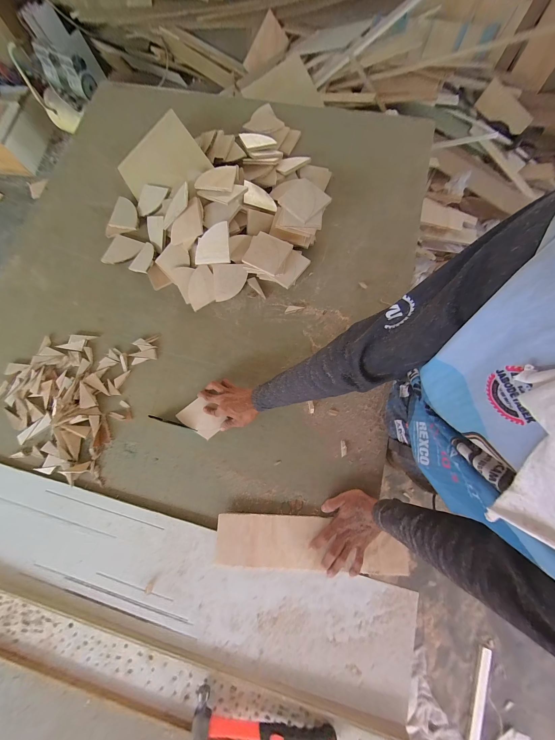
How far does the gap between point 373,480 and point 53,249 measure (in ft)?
3.634

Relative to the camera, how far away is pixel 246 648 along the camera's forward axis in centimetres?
47.6

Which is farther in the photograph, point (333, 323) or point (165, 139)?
point (165, 139)

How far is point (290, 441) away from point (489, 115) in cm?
187.4

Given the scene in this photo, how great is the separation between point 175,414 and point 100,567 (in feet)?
1.163

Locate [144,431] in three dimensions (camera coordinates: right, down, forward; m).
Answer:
(-0.335, 0.154, 0.593)

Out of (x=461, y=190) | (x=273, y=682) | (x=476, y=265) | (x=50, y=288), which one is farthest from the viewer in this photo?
(x=461, y=190)

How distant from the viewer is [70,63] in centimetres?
134.7

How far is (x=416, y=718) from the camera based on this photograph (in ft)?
3.284

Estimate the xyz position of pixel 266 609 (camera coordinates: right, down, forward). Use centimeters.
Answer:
(-2.3, 50.3, 49.4)

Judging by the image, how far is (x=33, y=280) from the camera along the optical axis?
684 millimetres

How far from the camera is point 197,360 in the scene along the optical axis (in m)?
0.632

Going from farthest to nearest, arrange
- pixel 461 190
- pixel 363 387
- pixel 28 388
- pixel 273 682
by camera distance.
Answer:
pixel 461 190
pixel 28 388
pixel 273 682
pixel 363 387

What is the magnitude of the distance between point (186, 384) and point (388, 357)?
0.498 metres

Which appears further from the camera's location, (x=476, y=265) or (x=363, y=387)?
(x=363, y=387)

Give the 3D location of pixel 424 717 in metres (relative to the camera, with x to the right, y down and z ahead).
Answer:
(0.627, 1.483, 1.003)

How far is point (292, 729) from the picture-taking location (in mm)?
435

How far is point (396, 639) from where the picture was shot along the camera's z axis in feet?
1.553

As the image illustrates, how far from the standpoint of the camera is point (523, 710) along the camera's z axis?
3.286ft

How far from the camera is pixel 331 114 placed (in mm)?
768

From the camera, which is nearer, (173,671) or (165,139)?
(173,671)

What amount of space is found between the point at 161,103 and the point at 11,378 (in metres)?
1.036

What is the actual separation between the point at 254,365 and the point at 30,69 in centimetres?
252.3
